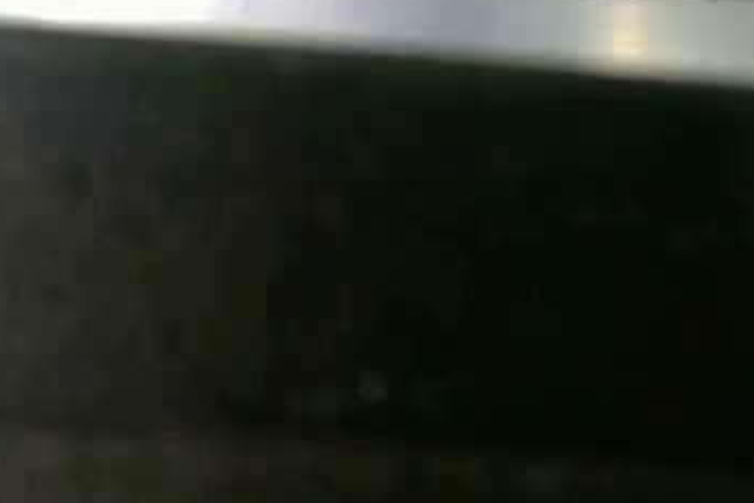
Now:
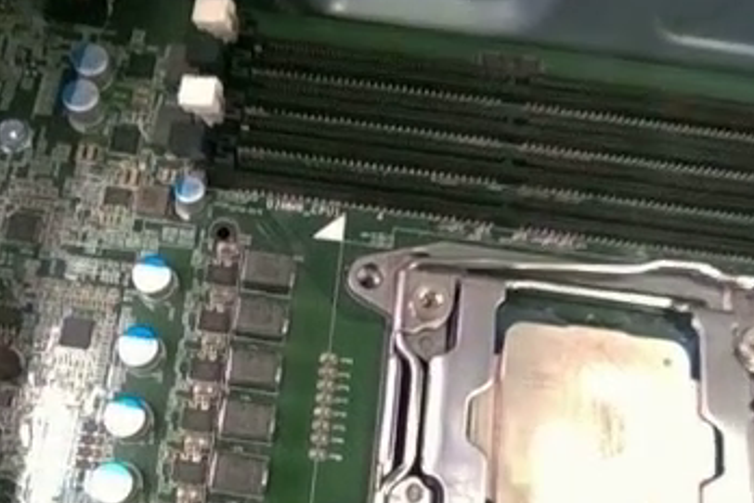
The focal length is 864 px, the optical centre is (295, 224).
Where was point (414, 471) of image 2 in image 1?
out of view
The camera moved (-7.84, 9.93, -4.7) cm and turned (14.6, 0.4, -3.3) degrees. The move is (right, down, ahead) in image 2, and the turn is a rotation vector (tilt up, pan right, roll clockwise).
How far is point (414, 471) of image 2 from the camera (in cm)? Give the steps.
In image 1: out of view, so can't triangulate
Depth by eye ≈ 16.7 cm
